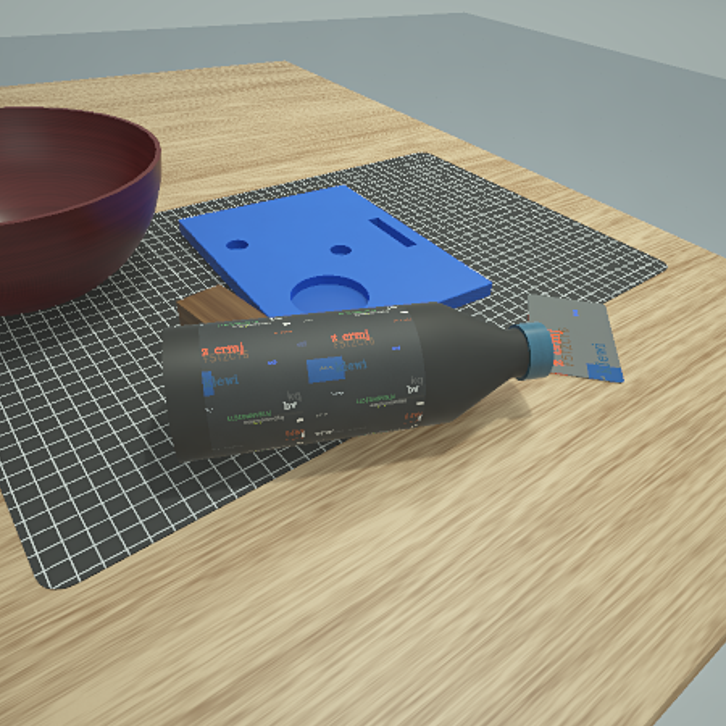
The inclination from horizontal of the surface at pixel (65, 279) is 59 degrees.
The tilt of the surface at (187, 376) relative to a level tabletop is 36 degrees.
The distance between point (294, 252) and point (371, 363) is 7.4 inches.
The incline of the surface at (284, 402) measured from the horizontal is 66 degrees.
